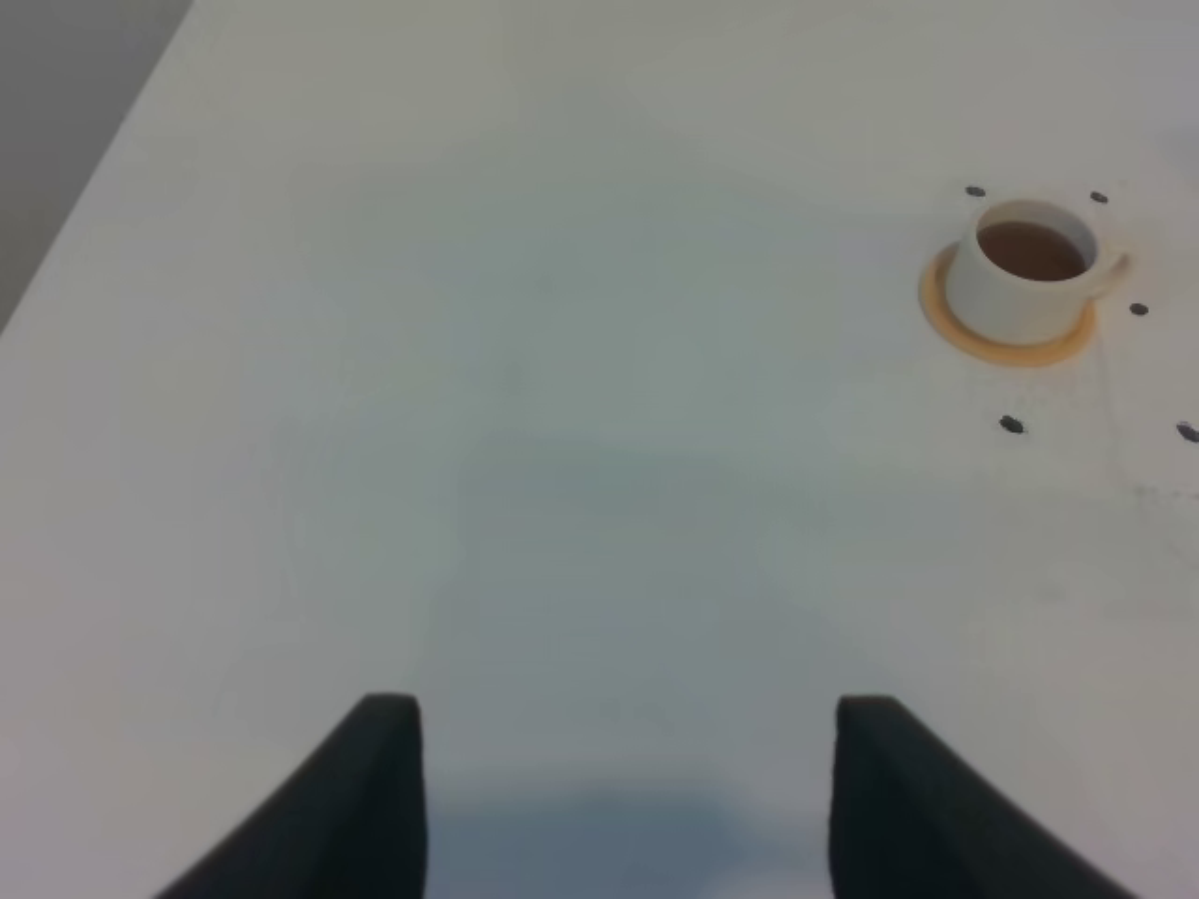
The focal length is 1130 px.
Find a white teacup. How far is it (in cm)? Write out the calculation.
Pixel: (1018, 309)
Edges: (983, 336), (1074, 214)
Size in pixels = sqrt((1074 - 983)^2 + (336 - 214)^2) = 152 px
Actual size ≈ 5.8 cm
Depth = focal length * actual size / size in pixels = 1130 * 5.8 / 152 = 43.1 cm
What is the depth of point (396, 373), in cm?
43.4
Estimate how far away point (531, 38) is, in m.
0.582
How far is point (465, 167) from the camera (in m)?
0.514
